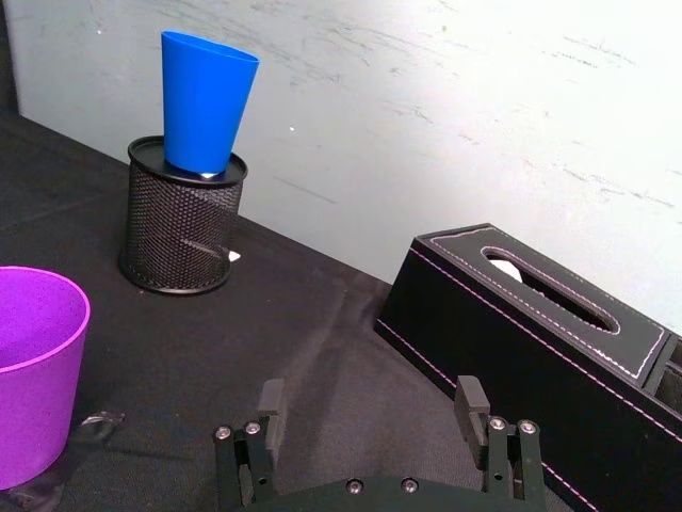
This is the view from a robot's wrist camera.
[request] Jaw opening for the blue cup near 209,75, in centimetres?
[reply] roughly 5.0cm
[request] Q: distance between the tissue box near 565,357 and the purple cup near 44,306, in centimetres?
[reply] roughly 28.6cm
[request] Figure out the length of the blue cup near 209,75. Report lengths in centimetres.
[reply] roughly 9.2cm
